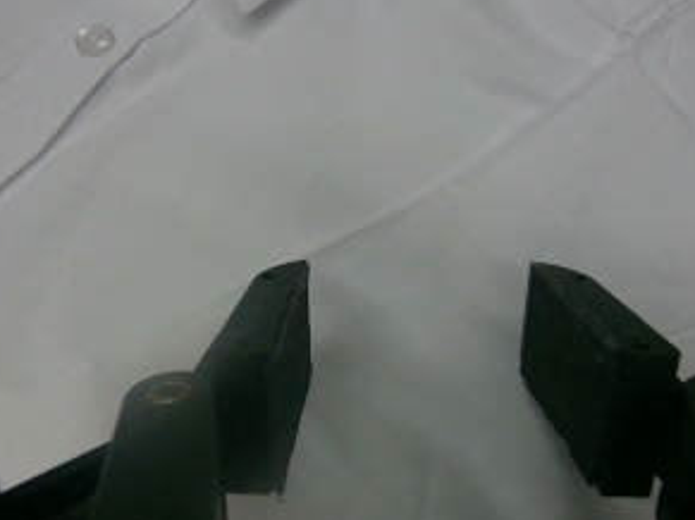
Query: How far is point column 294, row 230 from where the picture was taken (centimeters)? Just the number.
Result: 10.8
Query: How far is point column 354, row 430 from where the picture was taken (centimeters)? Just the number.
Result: 8.9
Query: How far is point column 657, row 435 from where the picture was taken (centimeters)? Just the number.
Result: 6.5
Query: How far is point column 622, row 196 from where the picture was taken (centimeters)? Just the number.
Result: 10.8
